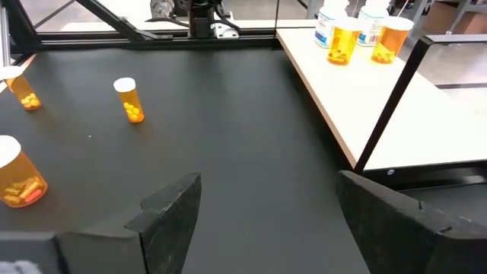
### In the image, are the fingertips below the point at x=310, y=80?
Yes.

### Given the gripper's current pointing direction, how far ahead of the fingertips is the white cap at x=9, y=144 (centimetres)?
12 cm.

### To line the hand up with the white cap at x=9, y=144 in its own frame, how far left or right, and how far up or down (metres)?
Left 0.24 m and down 0.03 m.

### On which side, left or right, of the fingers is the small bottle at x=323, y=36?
Right.

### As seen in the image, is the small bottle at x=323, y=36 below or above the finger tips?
Above.

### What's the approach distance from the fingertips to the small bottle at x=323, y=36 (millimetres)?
396 mm.

